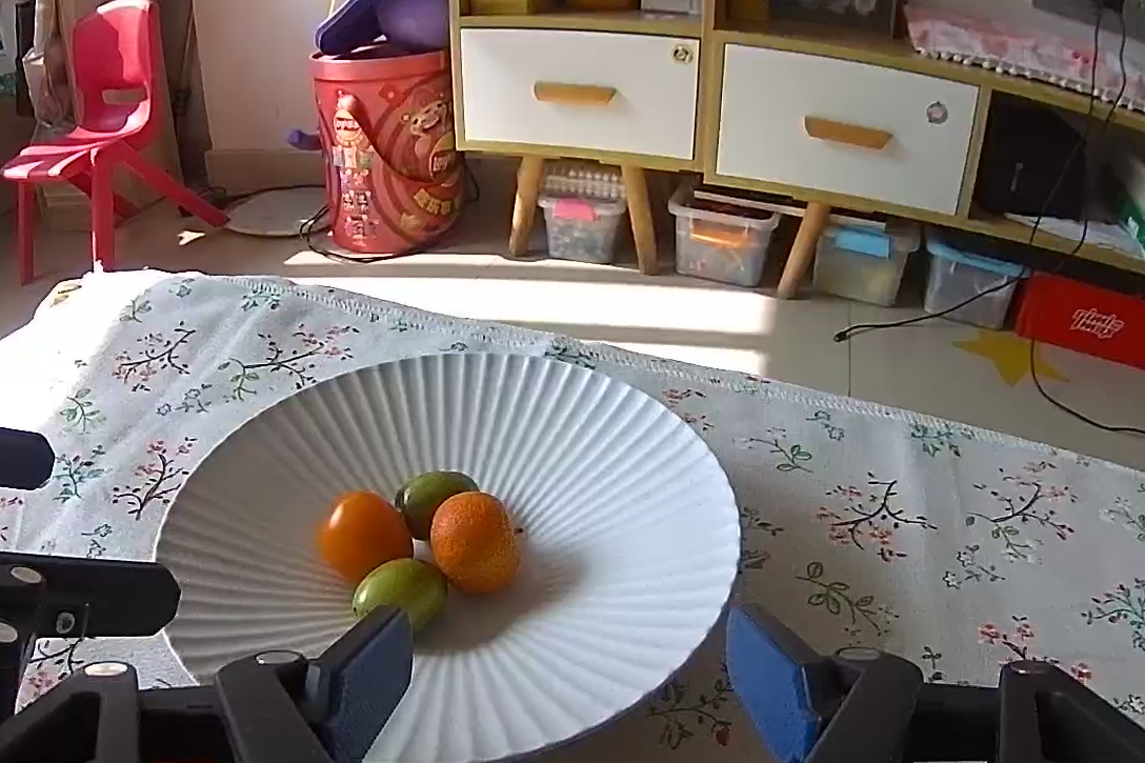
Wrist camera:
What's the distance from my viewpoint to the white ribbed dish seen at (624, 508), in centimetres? 29.8 cm.
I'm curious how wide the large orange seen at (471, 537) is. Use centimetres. 3.0 cm.
